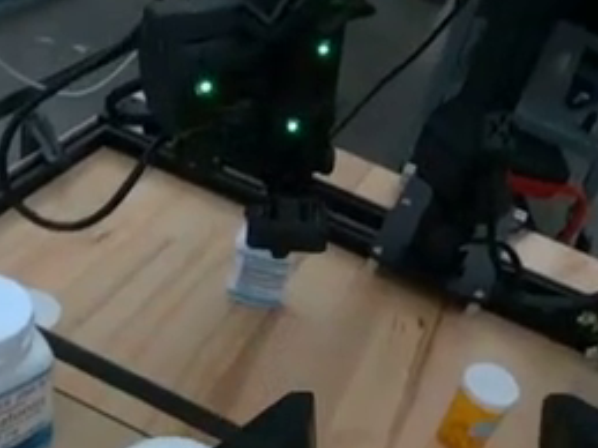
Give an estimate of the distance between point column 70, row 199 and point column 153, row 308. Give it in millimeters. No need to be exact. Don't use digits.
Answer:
one hundred fifty-nine millimetres
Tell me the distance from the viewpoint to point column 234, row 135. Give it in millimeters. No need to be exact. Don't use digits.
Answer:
five hundred twenty-two millimetres
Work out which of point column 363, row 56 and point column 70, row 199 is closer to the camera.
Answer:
point column 70, row 199
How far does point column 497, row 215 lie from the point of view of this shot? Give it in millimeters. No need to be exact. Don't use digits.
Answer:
six hundred ninety-three millimetres
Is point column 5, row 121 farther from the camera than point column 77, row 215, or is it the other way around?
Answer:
point column 5, row 121
